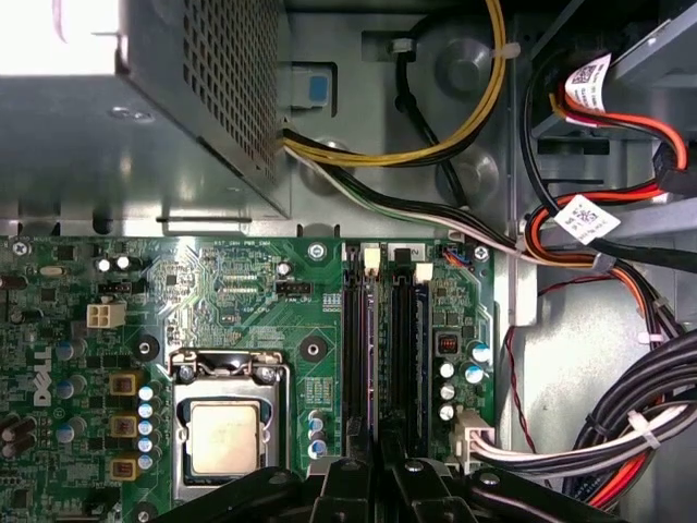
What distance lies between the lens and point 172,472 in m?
0.18

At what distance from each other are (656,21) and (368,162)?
0.10 meters

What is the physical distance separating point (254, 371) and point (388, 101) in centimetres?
13.8

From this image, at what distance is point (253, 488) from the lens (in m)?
0.10

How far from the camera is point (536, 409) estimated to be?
8.03 inches

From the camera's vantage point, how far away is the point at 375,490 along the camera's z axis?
10.6 centimetres

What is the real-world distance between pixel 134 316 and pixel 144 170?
111mm

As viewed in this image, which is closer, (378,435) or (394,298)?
(378,435)

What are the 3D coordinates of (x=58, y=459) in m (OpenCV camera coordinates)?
(-0.129, 0.085, 0.190)

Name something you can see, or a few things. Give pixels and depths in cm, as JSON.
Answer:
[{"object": "power supply box", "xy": [131, 119], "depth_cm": 6.6}]

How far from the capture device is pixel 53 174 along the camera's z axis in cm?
10.8

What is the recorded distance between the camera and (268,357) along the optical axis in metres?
0.19

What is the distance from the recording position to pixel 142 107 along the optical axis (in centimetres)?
6.2

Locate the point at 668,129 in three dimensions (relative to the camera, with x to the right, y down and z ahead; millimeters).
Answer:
(89, -38, 118)

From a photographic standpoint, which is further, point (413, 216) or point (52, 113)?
point (413, 216)

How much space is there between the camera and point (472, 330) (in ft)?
0.62

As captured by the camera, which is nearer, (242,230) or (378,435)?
(378,435)

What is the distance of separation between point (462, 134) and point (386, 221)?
54 mm
